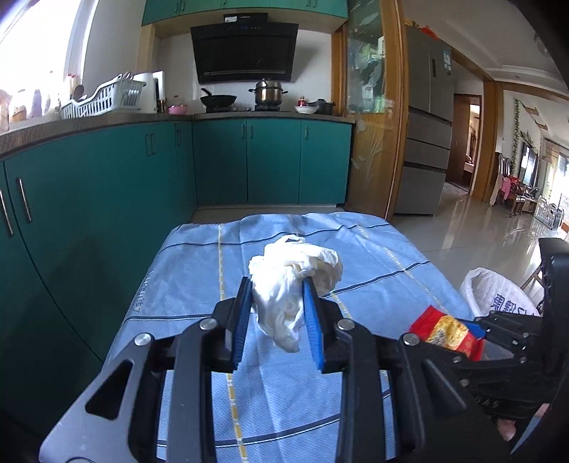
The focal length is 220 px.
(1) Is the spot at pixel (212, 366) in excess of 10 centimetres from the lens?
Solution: no
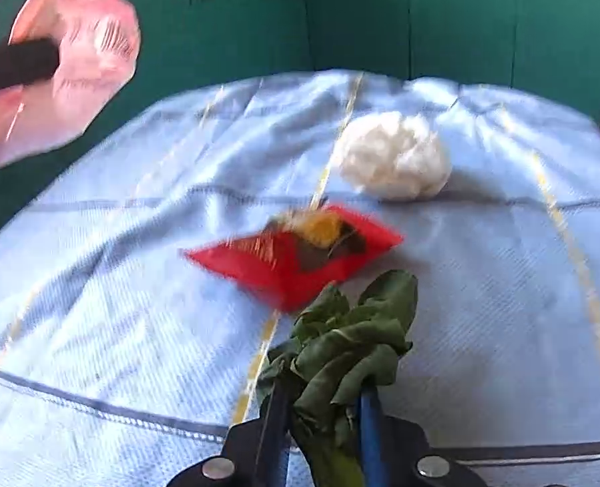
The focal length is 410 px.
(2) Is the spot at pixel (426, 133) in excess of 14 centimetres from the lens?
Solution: yes
